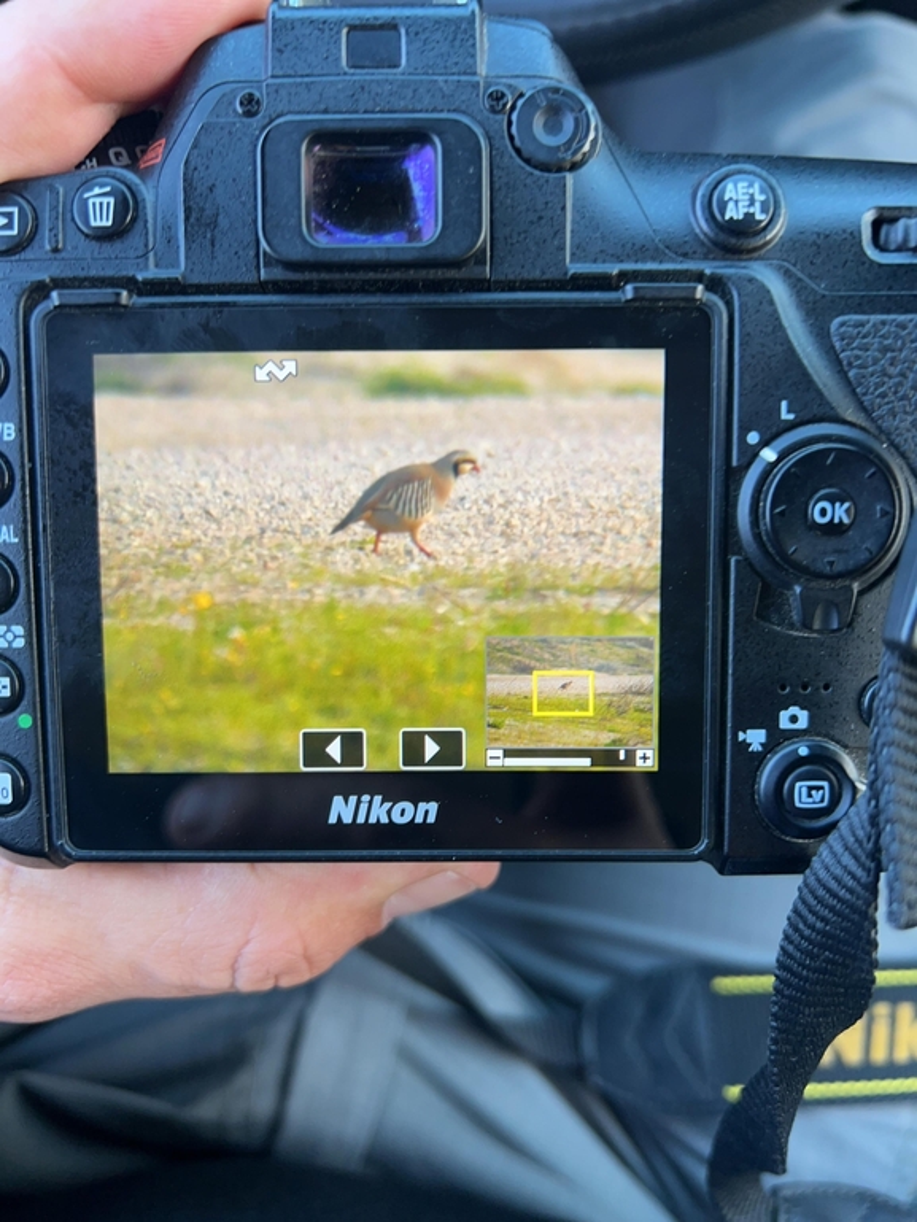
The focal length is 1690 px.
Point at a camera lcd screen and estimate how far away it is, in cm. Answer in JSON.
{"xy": [380, 576], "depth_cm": 19.4}
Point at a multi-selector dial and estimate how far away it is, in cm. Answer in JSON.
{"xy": [824, 518], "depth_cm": 19.2}
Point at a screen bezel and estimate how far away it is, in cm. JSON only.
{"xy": [461, 795], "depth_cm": 19.9}
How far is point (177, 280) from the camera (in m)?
0.191
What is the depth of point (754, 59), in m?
0.250
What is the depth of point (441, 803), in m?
0.199
